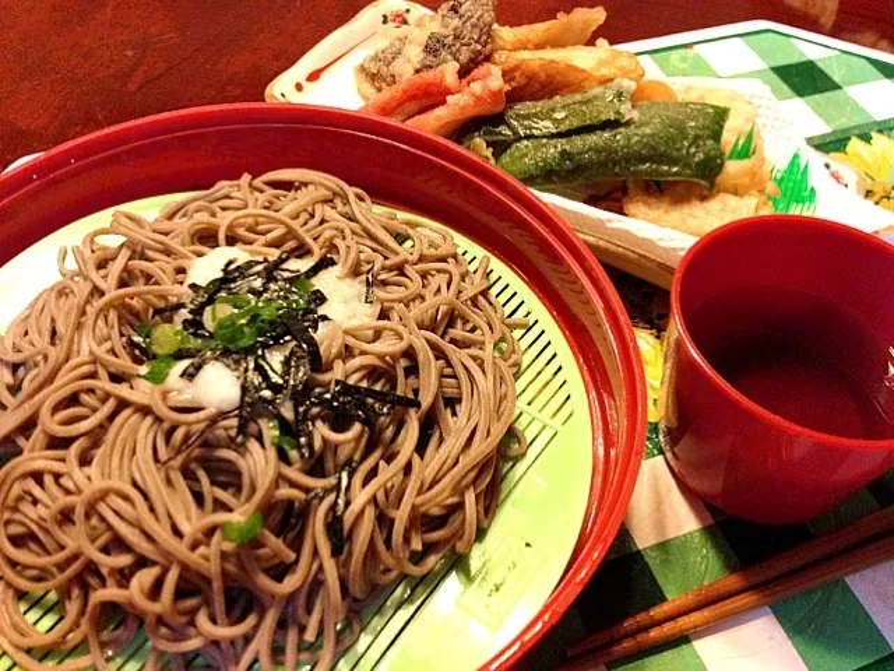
The straight-line distance between the spot at (296, 322) and the tempura piece located at (690, 206) is 18.9 centimetres.
The camera is separated from the tempura piece located at (690, 206) by 46.7 centimetres.
Between the spot at (134, 390) and the spot at (552, 80), the distance is 24.0 centimetres.
The spot at (401, 559) appears at a camera distance of 35.0 centimetres.
Between the spot at (552, 80) and the spot at (134, 390), the one more in the foreground is the spot at (134, 390).
Looking through the camera, the spot at (296, 322) is about 35.7 centimetres away.
